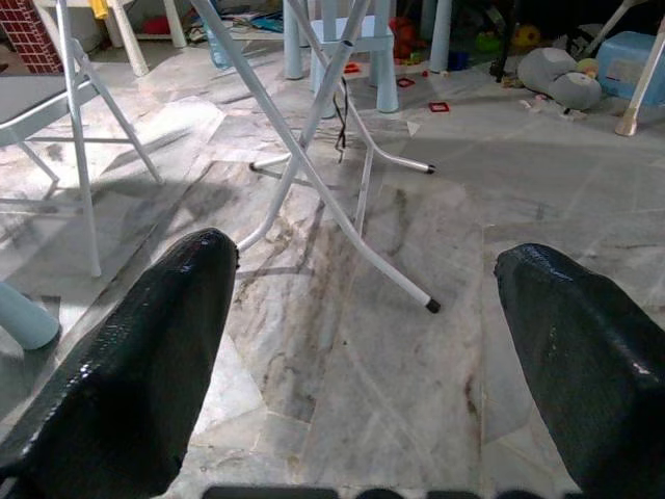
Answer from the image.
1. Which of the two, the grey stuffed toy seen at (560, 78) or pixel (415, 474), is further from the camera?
grey stuffed toy seen at (560, 78)
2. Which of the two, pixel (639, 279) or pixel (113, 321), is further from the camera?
pixel (639, 279)
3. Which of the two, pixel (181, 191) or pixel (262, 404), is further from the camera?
pixel (181, 191)
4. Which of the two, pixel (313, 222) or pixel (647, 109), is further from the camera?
pixel (647, 109)
